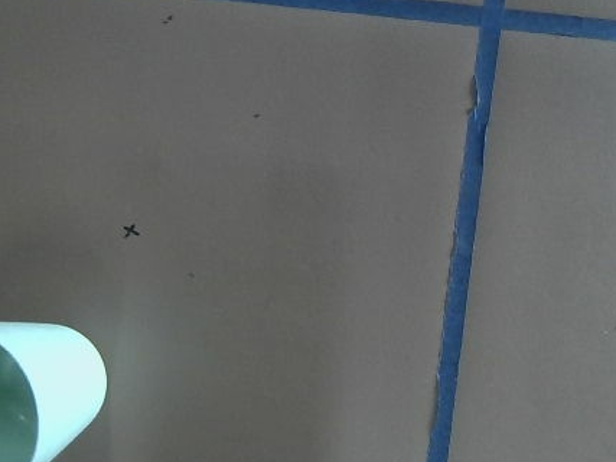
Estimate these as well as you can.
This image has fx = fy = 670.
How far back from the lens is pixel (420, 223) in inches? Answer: About 12.9 inches from the camera.
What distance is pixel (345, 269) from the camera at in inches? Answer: It's about 13.0 inches away.
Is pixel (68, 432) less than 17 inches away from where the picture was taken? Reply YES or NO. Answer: YES
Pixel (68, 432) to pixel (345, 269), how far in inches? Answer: Somewhere around 5.7 inches.
